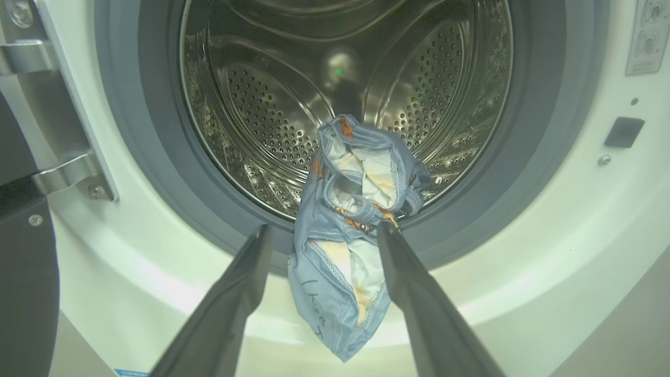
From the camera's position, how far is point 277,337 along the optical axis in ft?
0.930

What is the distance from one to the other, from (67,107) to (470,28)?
1.875ft

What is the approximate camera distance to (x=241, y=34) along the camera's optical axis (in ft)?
1.514

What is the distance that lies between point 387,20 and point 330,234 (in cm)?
40.7

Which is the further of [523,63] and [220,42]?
[220,42]

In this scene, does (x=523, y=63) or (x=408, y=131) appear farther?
(x=408, y=131)

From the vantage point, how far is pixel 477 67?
1.582 ft

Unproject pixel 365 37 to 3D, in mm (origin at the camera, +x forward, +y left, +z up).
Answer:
(464, -55, 274)

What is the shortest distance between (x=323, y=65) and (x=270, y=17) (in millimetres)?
121

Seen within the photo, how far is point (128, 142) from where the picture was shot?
18.5 cm

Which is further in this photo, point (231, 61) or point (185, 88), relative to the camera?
point (231, 61)

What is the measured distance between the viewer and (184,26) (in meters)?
0.214

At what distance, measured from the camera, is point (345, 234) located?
260 millimetres

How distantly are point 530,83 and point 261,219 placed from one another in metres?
0.273

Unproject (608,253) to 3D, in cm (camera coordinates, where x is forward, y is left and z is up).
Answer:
(22.2, -24.0, -5.7)

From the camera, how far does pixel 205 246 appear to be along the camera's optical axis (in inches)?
9.42

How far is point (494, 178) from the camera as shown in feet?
0.764

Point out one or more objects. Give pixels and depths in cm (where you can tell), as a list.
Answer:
- grey ring [151,173]
- light-blue clothes [343,238]: 26.0 cm
- steel drum [268,120]: 55.9 cm
